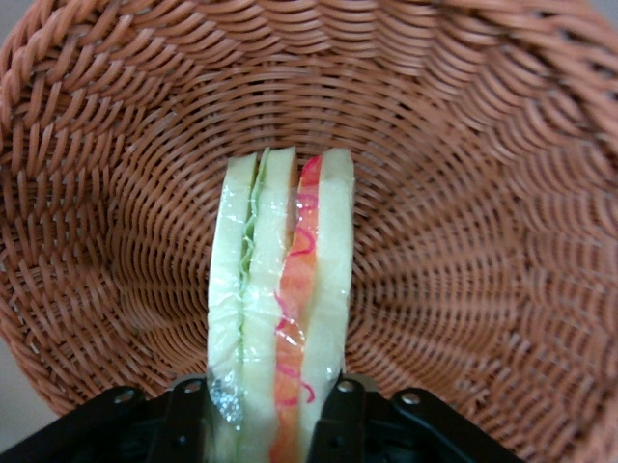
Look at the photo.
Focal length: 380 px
* **farther item, the surface at (537, 112) vs the surface at (133, 229):** surface at (133, 229)
* **sensor-to-surface at (258, 449) distance (centimetres):** 12
* **distance the surface at (111, 356) to the surface at (133, 229) (centimetres):** 8
* **distance camera to the surface at (111, 356) (centimetres):** 22
